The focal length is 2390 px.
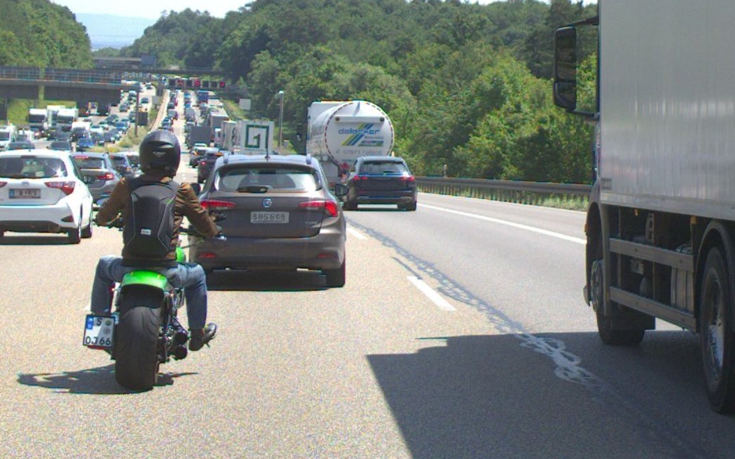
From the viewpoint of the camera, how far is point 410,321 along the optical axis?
72.0 feet

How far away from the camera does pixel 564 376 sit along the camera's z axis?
16.8 m

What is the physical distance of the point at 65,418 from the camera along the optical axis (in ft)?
45.1

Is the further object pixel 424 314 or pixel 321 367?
pixel 424 314

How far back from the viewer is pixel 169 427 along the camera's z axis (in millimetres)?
13291

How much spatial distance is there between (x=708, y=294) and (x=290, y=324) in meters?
6.56

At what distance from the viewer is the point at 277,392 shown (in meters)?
15.4

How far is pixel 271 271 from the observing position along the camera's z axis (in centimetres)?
2626

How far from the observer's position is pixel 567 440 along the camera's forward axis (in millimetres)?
13066

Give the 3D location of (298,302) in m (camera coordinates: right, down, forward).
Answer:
(-0.70, 0.74, 24.36)

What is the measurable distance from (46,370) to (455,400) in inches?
129

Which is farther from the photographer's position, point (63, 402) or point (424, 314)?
point (424, 314)

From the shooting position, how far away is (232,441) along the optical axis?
41.8 feet

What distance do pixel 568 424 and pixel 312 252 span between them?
11.6 metres

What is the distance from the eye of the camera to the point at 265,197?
25485mm

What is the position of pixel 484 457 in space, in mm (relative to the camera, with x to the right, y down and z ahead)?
(595, 1161, 12262)

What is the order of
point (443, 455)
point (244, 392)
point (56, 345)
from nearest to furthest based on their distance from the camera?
point (443, 455), point (244, 392), point (56, 345)

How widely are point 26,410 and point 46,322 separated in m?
7.03

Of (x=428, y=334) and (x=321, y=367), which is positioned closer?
(x=321, y=367)

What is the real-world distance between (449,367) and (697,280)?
189 centimetres

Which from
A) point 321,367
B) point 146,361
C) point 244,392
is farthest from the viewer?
point 321,367

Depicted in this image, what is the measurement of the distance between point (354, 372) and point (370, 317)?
5.52 metres

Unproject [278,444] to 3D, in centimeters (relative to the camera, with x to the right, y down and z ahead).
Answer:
(-47, 112, 1254)
